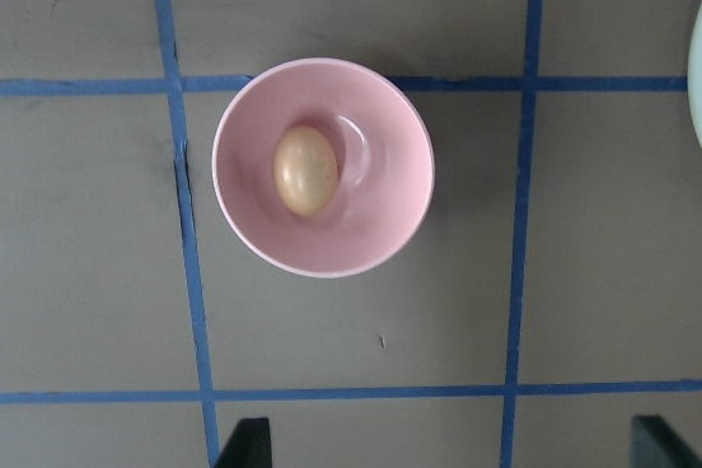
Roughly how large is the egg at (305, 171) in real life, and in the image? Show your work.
Actual span ≈ 5.9 cm
Edge pixels: (305, 126), (305, 216)
Span in pixels = 216 - 126 = 90 px
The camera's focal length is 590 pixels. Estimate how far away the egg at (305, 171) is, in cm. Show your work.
Depth = focal length · actual span / span in pixels = 590 · 5.9 / 90 = 38.7 cm
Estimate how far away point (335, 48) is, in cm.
38.8
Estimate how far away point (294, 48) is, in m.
0.387
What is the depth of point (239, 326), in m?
0.444
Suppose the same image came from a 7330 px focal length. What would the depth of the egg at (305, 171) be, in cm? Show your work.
Depth = focal length · actual span / span in pixels = 7330 · 5.9 / 90 = 480.5 cm
